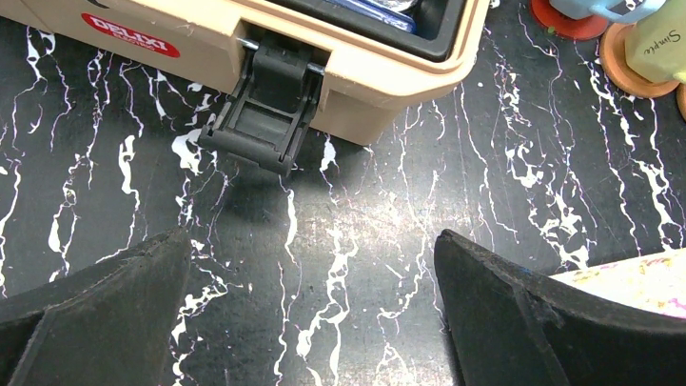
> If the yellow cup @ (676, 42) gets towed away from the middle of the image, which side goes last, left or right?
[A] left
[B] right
A
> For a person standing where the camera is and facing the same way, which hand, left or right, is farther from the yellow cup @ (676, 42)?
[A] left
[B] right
A
